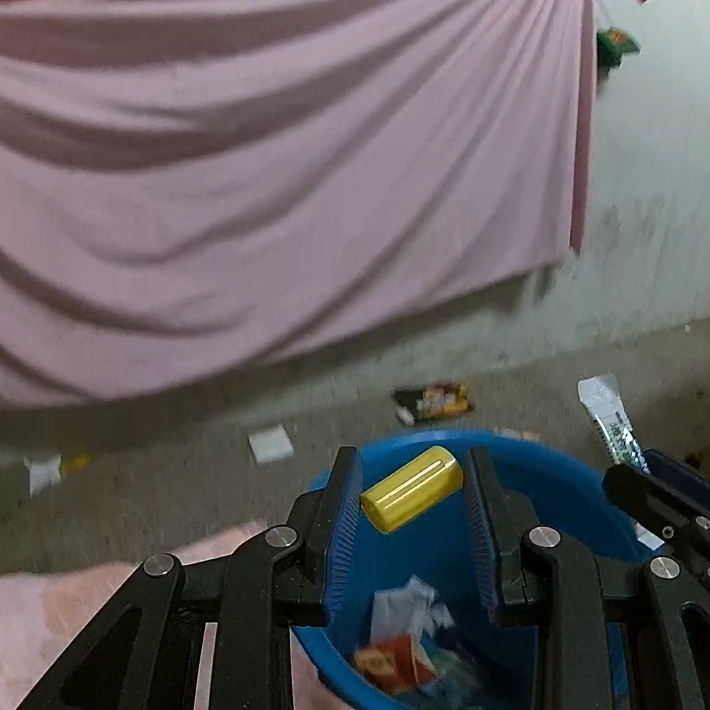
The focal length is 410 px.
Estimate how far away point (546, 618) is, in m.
0.064
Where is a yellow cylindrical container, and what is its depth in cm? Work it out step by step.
Location: (411, 497)
Edges: (368, 519), (456, 460)
Span in the image = sqrt((456 - 368)^2 + (519 - 460)^2) = 106 px
Physical span ≈ 3.2 cm
Depth = focal length * physical span / span in the image = 410 * 3.2 / 106 = 12.4 cm
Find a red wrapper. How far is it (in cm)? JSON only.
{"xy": [397, 663], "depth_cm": 34.0}
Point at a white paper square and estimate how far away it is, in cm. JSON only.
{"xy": [271, 444], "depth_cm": 95.8}
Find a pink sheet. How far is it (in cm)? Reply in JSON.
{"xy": [240, 172], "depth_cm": 69.3}
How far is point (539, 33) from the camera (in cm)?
75.7
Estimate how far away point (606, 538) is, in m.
0.279
